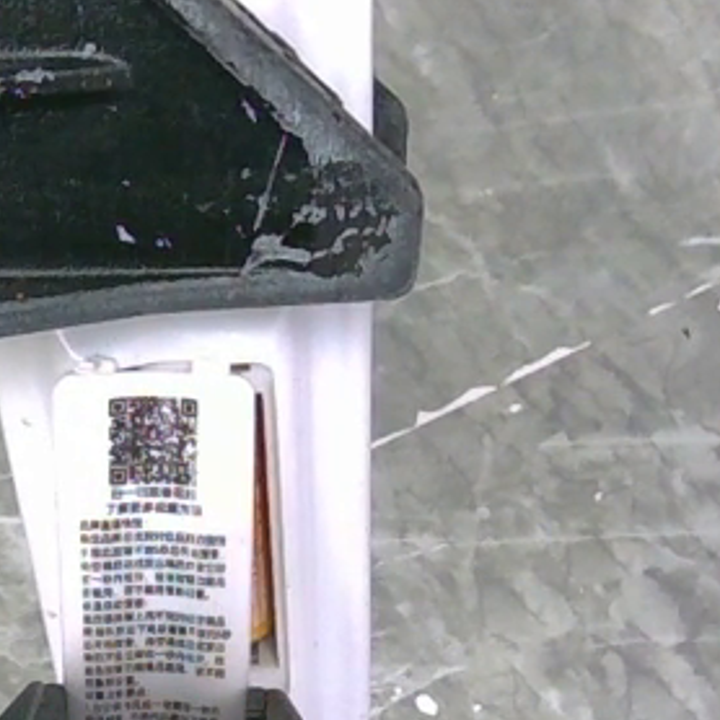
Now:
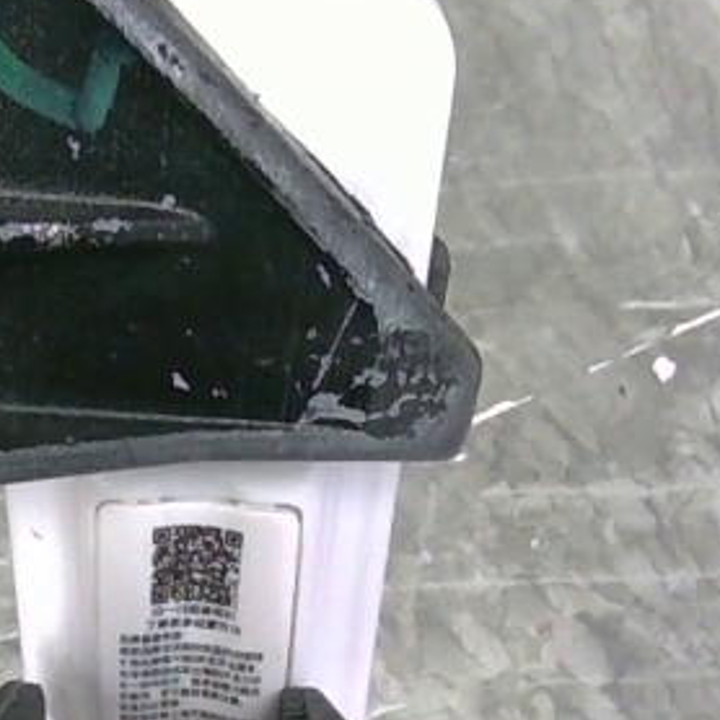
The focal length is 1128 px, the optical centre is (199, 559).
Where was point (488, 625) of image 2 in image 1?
[551, 583]
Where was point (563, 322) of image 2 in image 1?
[619, 263]
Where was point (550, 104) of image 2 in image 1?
[597, 33]
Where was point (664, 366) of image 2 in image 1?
out of view
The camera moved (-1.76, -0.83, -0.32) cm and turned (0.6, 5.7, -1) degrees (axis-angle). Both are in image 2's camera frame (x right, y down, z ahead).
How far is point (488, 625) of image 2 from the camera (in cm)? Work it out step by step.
Match in image 1: (551, 583)
Lens distortion: small
Corrected for the turn = (551, 583) rotated by (-0.6, -5.7, 1) degrees = (431, 599)
Disparity in x = 431 - 488 = -57 px
Pixels from centre = 431 - 199 = 232 px
Depth = (focal length * move right - pixels from centre * move ahead) / disparity = (1128 * (-1.76) - 232 * (-0.32)) / (-57) = (-1985.28 - (-74.24)) / (-57) = -1911.04 / (-57) = 33.5 cm
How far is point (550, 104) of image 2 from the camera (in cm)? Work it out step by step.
Match in image 1: (597, 33)
Lens distortion: small
Corrected for the turn = (597, 33) rotated by (-0.6, -5.7, 1) degrees = (482, 68)
Disparity in x = 482 - 550 = -68 px
Pixels from centre = 482 - 199 = 283 px
Depth = (focal length * move right - pixels from centre * move ahead) / disparity = (1128 * (-1.76) - 283 * (-0.32)) / (-68) = (-1985.28 - (-90.56)) / (-68) = -1894.72 / (-68) = 27.9 cm
